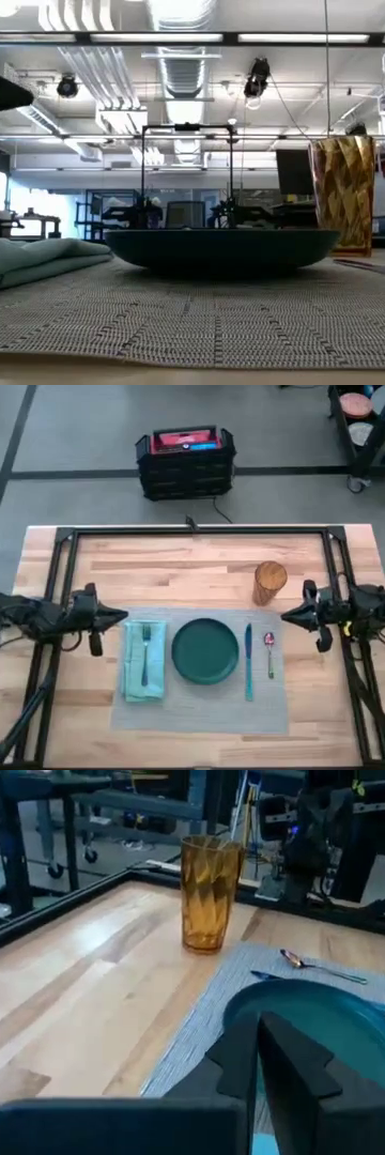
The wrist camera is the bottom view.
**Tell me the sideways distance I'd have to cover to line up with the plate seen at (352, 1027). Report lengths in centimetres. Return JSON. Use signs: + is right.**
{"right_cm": 14.3}

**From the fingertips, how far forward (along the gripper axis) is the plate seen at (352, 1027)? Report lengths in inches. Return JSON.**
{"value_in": 10.8}

